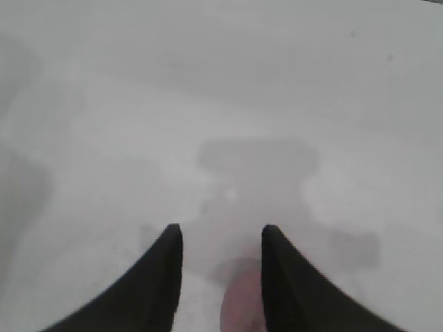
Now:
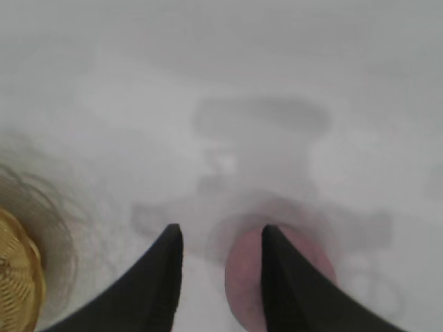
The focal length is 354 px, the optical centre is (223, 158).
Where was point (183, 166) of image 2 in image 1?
[184, 208]
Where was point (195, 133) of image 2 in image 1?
[194, 178]
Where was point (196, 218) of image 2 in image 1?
[196, 257]
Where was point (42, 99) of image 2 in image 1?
[57, 152]
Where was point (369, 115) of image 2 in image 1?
[346, 159]
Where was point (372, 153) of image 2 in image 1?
[351, 193]
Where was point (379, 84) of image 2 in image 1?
[353, 133]
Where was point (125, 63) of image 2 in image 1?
[132, 119]
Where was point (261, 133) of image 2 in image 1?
[253, 177]
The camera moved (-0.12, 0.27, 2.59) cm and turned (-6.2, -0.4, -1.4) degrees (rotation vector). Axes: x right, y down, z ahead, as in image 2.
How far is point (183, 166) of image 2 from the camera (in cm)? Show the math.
Match in image 1: (184, 208)
Lens distortion: small
Without the rotation = (184, 208) rotated by (6.2, 0.4, 1.4) degrees = (186, 168)
Disparity in x = 186 − 183 = 3 px, too small to triangulate
Depth by eye ≈ 21.4 cm
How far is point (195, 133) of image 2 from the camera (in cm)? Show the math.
Match in image 1: (194, 178)
Lens distortion: small
Without the rotation = (194, 178) rotated by (6.2, 0.4, 1.4) degrees = (196, 139)
Disparity in y = 139 − 133 = 6 px, too small to triangulate
Depth by eye ≈ 21.2 cm
